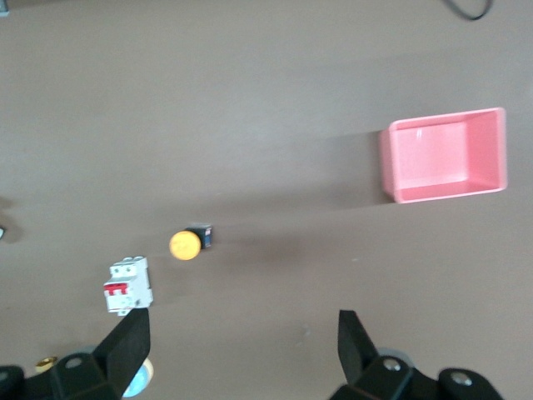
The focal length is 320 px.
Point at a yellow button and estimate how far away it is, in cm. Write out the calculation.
Pixel: (186, 245)
Opposite edges: (169, 245), (200, 245)
Size in pixels = 200 - 169 = 31 px
Physical size ≈ 4.1 cm
Distance from the camera = focal length * physical size / size in pixels = 320 * 4.1 / 31 = 42.3 cm
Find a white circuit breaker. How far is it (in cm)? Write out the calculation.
Pixel: (128, 292)
Opposite edges: (104, 290), (148, 282)
Size in pixels = sqrt((148 - 104)^2 + (290 - 282)^2) = 45 px
Physical size ≈ 6.7 cm
Distance from the camera = focal length * physical size / size in pixels = 320 * 6.7 / 45 = 47.6 cm
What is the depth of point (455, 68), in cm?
47.2
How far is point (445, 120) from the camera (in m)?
0.44
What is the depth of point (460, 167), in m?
0.49
